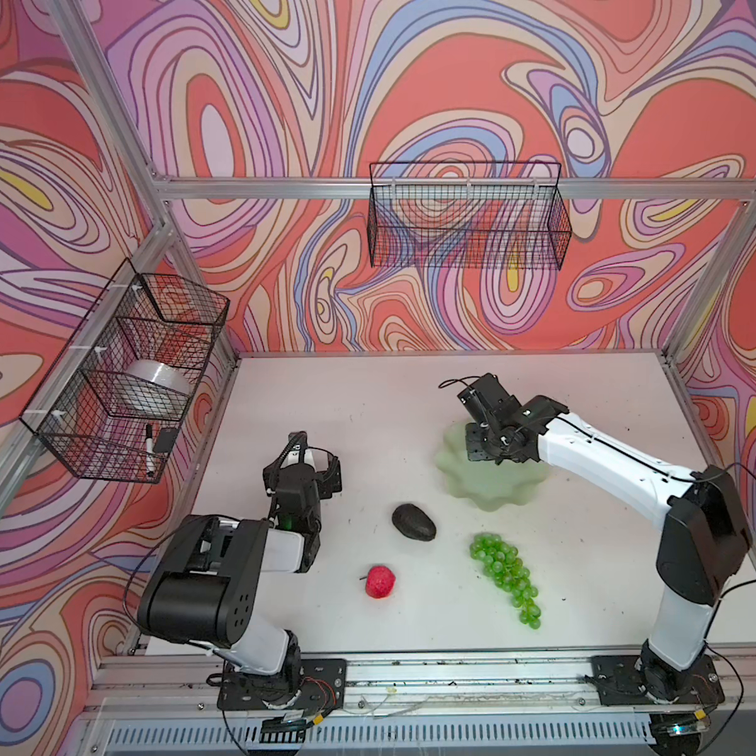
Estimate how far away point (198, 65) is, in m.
0.773
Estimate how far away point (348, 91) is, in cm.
82.0
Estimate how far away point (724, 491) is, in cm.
48.8
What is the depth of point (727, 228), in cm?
101.4
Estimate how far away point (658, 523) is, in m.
0.507
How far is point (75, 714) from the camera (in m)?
0.711
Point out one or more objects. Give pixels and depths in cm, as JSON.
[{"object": "aluminium front rail", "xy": [131, 681], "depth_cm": 75.9}]
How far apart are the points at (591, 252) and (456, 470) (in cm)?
58.3
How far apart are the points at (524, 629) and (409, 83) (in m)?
0.976
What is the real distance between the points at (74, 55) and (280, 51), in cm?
31.5
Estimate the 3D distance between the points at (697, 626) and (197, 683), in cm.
75.9
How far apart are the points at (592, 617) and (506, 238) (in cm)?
78.8
